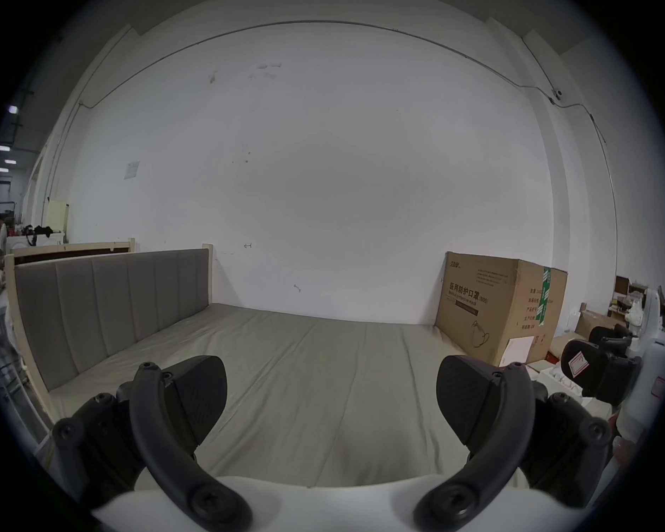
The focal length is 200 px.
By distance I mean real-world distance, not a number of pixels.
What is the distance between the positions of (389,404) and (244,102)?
189.5cm

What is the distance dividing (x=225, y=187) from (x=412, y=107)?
1.413m

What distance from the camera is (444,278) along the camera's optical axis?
3.913ft

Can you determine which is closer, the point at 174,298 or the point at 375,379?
the point at 375,379

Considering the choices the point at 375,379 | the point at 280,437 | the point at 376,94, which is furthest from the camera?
the point at 376,94

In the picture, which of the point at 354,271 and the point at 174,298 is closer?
the point at 174,298

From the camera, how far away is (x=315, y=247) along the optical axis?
3.817ft

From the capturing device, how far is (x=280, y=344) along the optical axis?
2.622 ft

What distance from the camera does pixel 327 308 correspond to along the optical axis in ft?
3.935

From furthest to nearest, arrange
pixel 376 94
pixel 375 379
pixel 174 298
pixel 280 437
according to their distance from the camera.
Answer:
pixel 376 94, pixel 174 298, pixel 375 379, pixel 280 437

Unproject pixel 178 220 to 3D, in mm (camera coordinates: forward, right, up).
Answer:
(1135, -1096, 324)

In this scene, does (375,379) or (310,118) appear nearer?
(375,379)

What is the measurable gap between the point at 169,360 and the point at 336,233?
1.028 metres

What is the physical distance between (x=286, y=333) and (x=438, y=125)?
5.450 ft

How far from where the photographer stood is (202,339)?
27.51 inches

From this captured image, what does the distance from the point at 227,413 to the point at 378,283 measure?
1.016 meters

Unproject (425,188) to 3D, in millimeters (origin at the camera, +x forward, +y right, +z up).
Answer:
(1131, 591, 493)

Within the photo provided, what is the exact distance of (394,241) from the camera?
3.824 ft

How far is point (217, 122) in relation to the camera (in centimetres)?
107.1

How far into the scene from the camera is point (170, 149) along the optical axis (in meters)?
1.074

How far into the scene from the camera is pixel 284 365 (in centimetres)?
64.8

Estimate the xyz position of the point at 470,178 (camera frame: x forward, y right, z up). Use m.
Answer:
(1.115, 0.971, 0.616)

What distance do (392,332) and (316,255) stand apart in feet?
2.027
